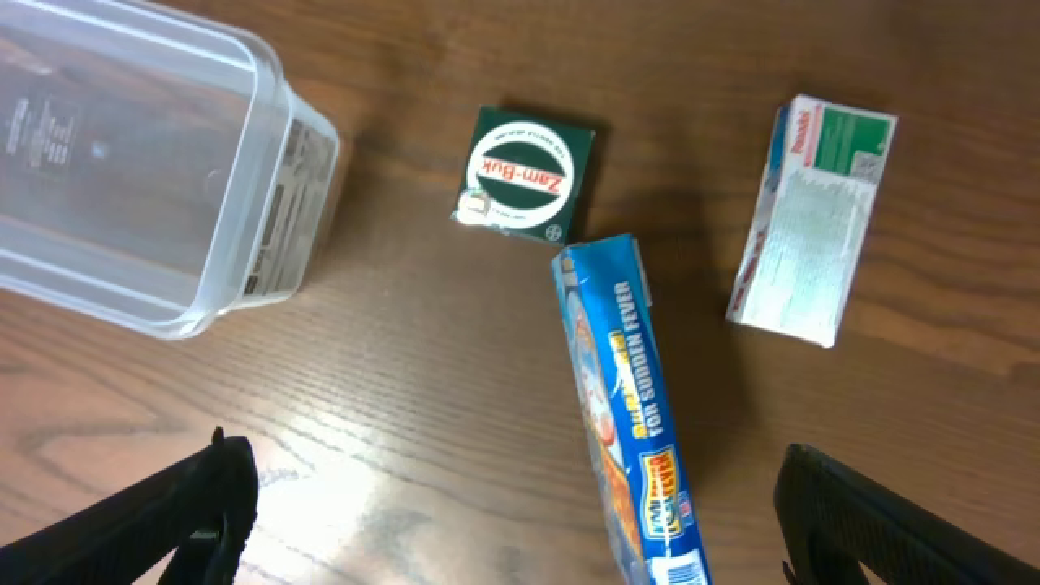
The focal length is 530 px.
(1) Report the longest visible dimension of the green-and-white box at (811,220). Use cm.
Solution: 11.8 cm
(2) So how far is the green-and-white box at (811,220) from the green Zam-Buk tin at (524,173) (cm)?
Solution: 14.7 cm
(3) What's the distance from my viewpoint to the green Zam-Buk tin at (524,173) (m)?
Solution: 0.278 m
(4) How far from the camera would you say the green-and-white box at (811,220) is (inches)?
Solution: 10.3 in
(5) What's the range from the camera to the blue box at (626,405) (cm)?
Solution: 20.0 cm
